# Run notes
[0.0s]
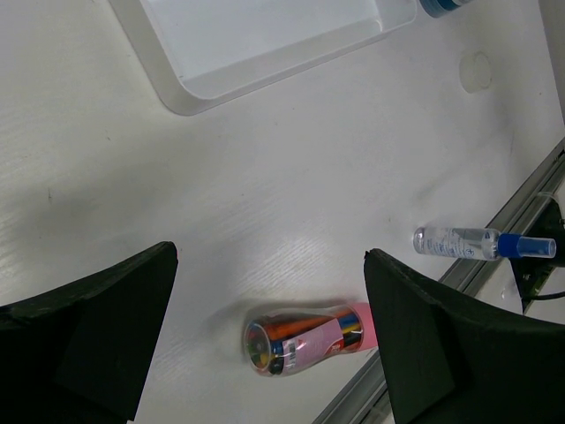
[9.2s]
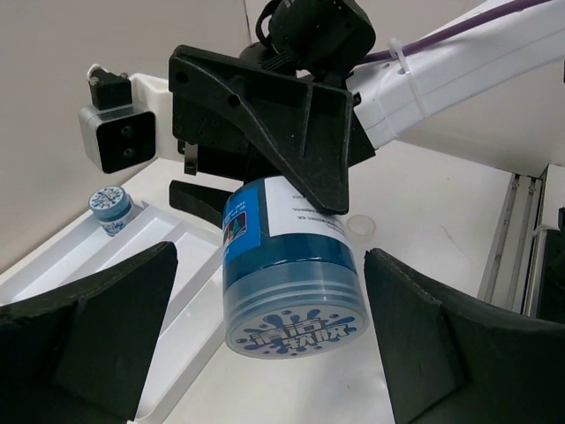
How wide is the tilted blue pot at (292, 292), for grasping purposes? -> 59mm
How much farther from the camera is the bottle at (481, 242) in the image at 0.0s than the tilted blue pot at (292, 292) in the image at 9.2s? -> 204mm
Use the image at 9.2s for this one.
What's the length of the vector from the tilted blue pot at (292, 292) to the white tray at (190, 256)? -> 487mm
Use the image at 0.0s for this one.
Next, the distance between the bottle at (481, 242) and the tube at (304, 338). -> 206mm
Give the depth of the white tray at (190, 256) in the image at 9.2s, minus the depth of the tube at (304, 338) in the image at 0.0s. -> 334mm
